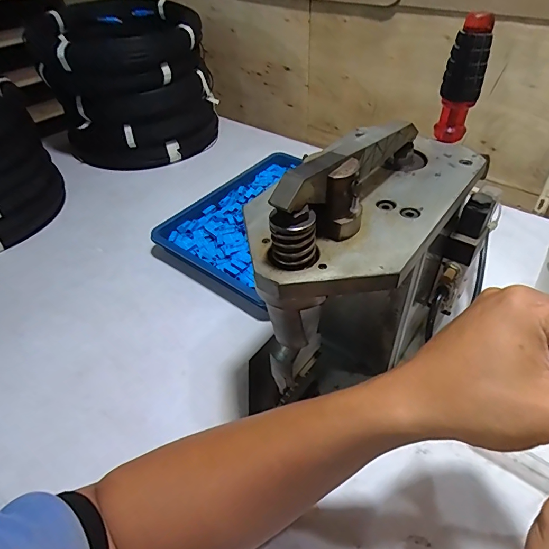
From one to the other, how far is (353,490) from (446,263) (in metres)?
0.234

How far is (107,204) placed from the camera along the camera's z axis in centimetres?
69.7

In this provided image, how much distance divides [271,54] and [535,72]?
560 millimetres

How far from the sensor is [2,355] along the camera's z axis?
1.639 feet

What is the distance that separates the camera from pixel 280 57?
886 mm

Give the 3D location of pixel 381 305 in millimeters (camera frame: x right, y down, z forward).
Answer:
(100, 29, 372)

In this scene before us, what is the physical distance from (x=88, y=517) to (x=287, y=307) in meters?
0.187

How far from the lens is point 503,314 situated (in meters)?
0.207

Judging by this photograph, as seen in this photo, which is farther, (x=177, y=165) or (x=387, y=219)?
(x=177, y=165)

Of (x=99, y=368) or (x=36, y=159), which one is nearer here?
(x=99, y=368)

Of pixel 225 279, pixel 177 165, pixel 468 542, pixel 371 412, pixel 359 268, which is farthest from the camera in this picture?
pixel 177 165

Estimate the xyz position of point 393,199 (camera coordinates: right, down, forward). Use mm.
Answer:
(95, -60, 316)

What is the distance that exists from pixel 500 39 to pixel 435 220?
54.6cm

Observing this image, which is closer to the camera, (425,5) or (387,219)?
(387,219)

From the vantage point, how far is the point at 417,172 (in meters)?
0.347

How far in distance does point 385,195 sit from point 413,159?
0.069m

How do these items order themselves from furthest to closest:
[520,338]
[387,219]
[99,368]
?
[99,368]
[387,219]
[520,338]

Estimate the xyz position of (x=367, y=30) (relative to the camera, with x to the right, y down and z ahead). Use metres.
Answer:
(0.176, -0.460, 0.748)

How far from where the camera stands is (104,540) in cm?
25.9

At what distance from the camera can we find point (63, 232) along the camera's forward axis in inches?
25.38

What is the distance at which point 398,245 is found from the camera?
10.86 inches

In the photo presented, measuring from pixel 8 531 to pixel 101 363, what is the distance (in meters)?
0.261

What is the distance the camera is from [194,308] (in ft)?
1.789
